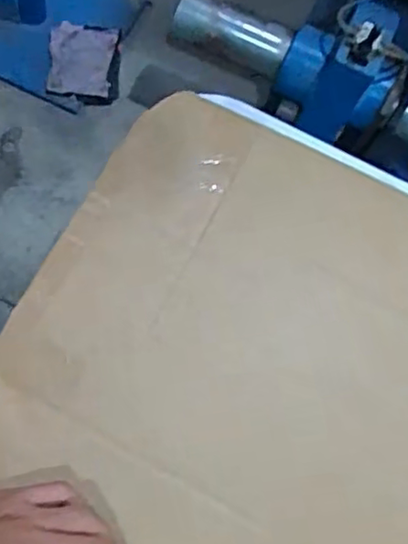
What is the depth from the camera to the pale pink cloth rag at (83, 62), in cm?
148.9
